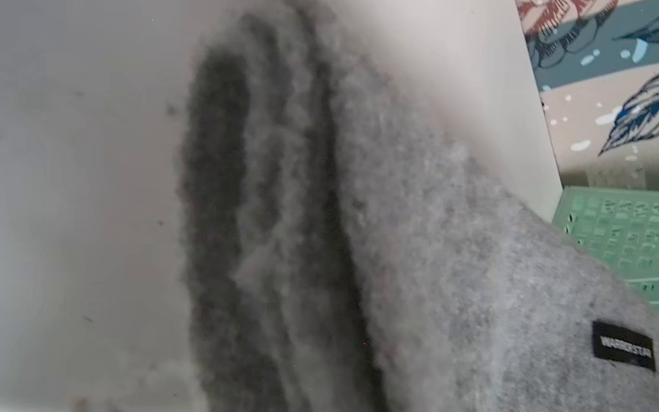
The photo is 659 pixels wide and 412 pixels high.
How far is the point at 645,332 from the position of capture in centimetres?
20.7

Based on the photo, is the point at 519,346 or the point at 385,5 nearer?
the point at 519,346

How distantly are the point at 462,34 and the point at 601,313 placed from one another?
26.9 centimetres

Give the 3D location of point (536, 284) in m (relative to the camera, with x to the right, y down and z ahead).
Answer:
(0.106, 0.038, 0.194)

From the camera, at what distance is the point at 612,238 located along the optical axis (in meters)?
0.536

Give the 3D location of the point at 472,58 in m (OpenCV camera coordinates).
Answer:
(0.141, -0.134, 0.397)

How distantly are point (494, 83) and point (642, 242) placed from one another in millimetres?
310

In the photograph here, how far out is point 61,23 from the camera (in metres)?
0.183

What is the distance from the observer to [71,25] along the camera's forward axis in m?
0.185

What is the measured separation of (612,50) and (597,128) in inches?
4.79

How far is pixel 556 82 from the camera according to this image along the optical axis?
549mm

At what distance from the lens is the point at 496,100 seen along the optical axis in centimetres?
44.2

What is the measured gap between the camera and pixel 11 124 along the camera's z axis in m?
0.174

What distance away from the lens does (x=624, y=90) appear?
51.6 centimetres

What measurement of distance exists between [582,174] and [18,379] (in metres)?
0.740

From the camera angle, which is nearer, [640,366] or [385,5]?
[640,366]

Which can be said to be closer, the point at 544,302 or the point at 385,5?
the point at 544,302

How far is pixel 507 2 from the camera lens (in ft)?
1.431

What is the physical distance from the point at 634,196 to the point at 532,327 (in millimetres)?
507

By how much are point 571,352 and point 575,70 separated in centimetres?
45.8

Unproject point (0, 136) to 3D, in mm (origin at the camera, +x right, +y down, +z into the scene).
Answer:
(-127, -24, 172)
